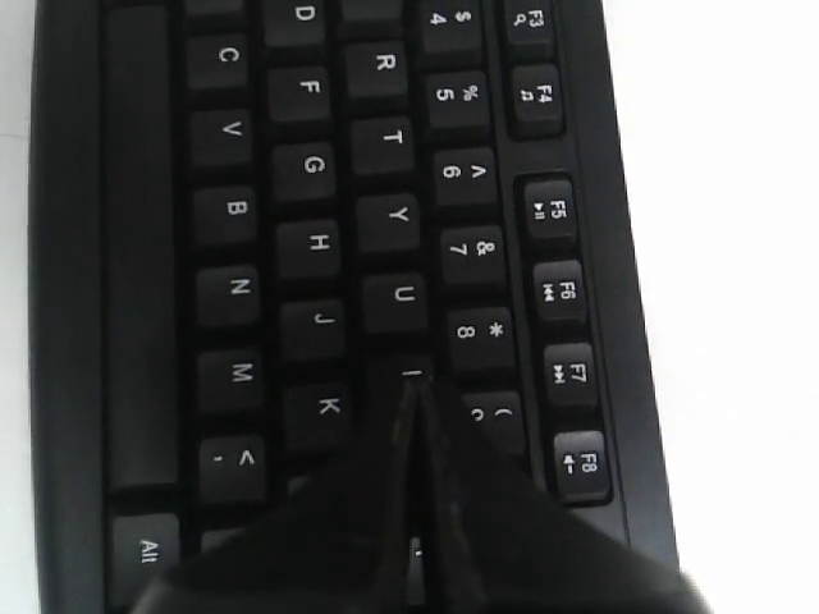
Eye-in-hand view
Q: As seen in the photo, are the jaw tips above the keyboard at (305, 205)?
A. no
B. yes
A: A. no
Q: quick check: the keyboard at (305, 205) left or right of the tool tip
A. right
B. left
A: B. left
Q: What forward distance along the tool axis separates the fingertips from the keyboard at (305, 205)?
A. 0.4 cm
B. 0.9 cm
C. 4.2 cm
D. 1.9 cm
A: C. 4.2 cm
